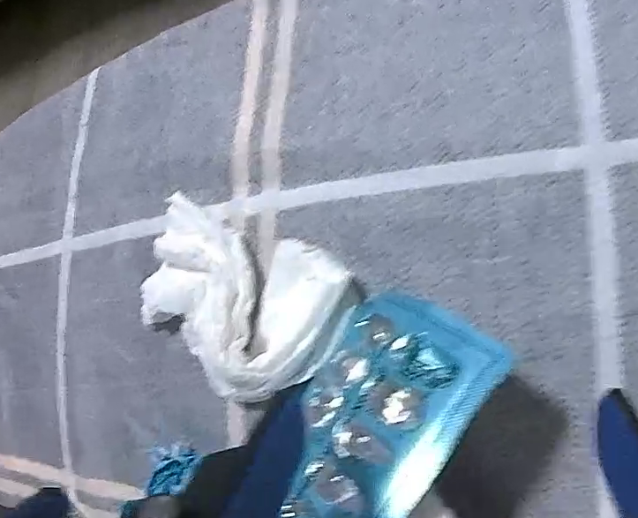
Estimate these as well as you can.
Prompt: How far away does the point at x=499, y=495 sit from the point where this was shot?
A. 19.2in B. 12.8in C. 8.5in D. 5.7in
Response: D

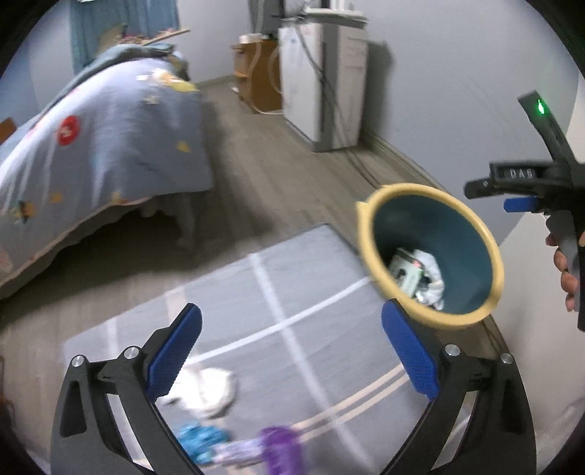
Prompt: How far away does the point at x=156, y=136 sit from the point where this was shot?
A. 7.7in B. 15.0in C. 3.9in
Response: B

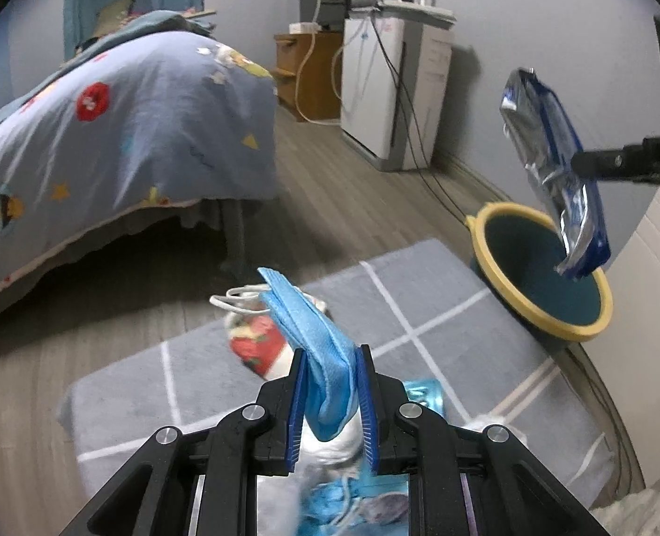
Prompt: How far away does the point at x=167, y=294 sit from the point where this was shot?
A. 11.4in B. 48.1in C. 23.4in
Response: C

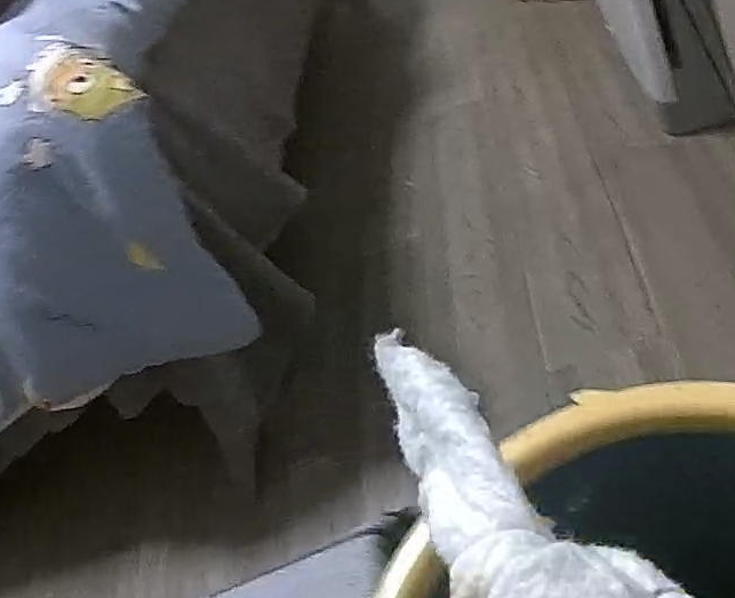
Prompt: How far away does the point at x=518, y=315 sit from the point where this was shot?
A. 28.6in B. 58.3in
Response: A

